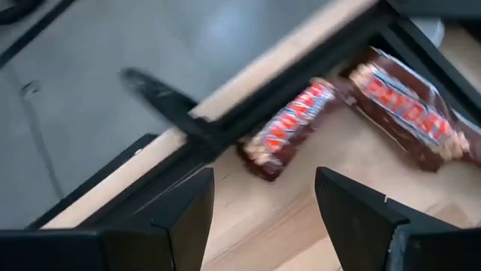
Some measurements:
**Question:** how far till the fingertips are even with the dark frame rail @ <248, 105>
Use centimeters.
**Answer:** around 7.7 cm

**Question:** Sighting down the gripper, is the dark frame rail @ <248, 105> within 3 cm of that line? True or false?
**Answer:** true

